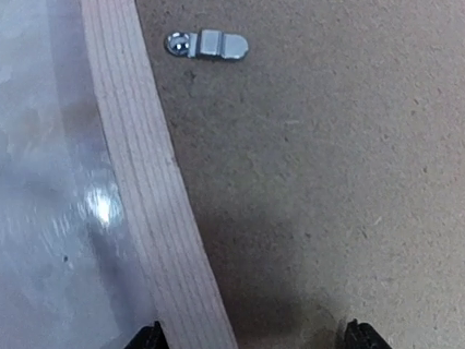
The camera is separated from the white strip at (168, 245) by 9.8 centimeters.
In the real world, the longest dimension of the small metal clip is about 2.6 centimeters.
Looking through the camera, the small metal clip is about 11.5 centimeters away.
